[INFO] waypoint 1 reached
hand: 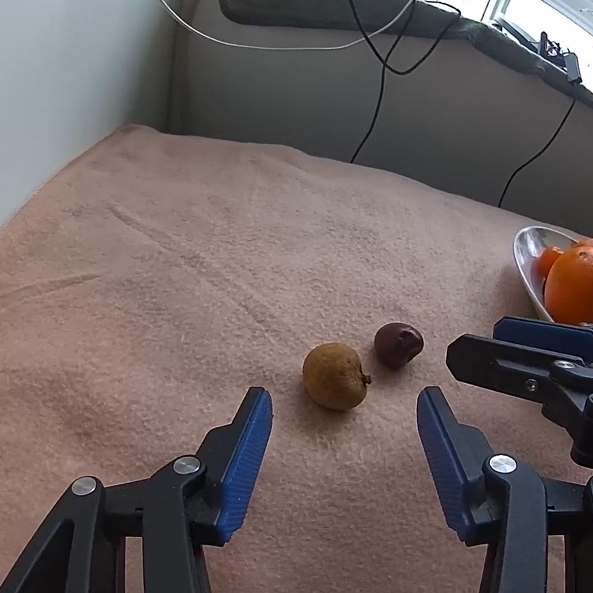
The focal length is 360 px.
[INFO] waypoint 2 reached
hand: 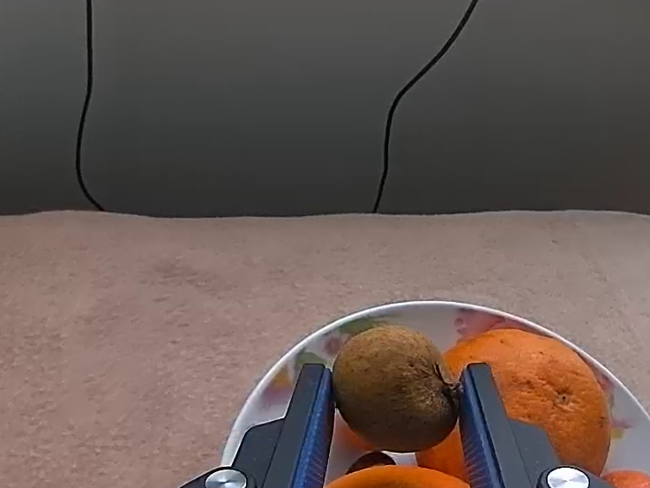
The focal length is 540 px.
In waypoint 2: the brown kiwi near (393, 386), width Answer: Around 25 mm across.
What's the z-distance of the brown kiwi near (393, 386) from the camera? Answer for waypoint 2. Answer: The depth is 111 mm.
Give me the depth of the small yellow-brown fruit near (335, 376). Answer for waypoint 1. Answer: Somewhere near 145 mm.
